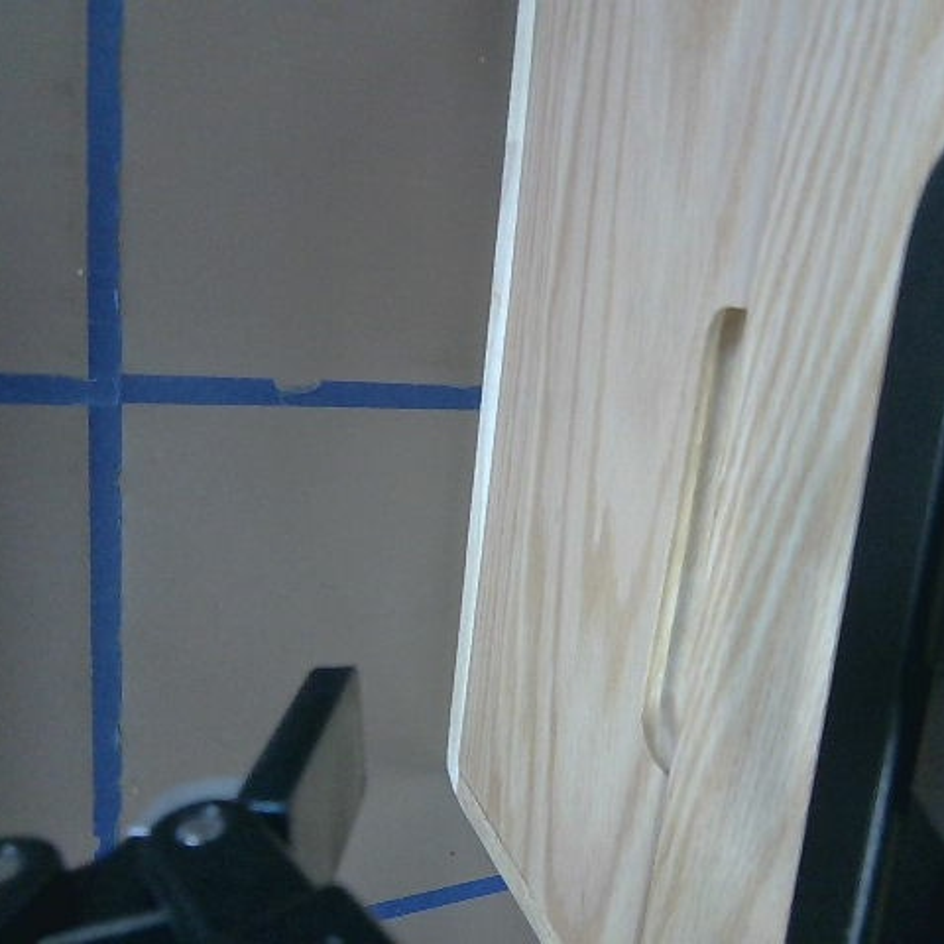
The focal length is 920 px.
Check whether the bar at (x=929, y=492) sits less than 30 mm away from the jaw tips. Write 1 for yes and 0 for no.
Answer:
0
